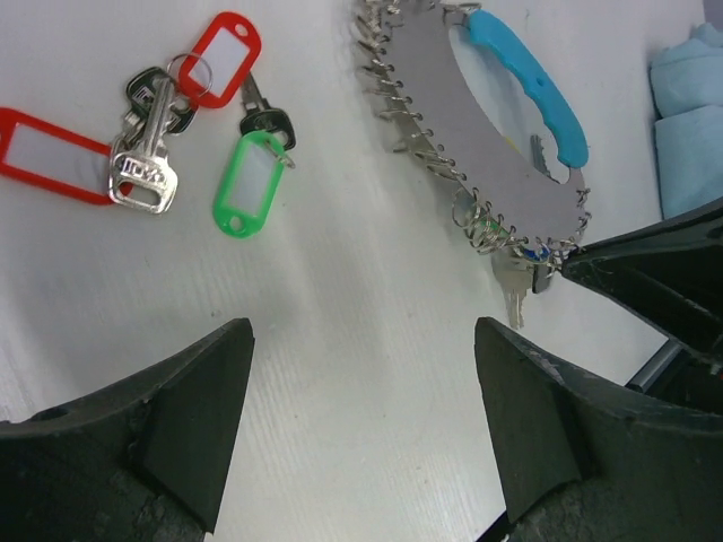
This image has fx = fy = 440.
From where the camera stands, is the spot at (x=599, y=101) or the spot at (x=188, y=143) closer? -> spot at (x=188, y=143)
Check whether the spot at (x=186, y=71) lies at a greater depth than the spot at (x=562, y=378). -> Yes
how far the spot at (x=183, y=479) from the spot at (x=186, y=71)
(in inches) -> 6.0
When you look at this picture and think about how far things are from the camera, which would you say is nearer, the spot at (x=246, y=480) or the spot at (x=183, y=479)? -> spot at (x=183, y=479)
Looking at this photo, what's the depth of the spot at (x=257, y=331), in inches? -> 7.6
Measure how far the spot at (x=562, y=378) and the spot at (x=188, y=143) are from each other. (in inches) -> 6.3
